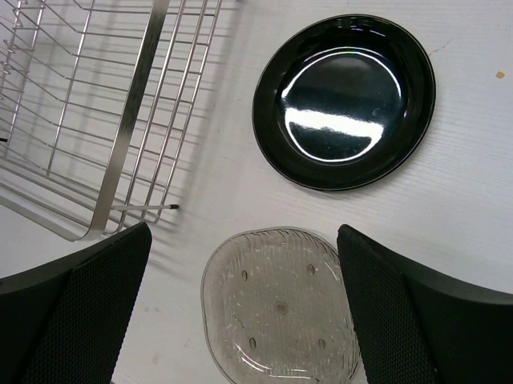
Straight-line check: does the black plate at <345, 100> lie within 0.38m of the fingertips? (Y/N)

Y.

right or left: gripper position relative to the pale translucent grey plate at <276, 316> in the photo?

Left.

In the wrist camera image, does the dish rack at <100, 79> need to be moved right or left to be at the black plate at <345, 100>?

Right.

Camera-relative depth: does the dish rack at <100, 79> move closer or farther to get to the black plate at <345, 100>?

Closer.

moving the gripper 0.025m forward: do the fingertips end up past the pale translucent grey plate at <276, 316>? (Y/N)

Y.

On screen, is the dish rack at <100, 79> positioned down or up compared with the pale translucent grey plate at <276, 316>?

Up.

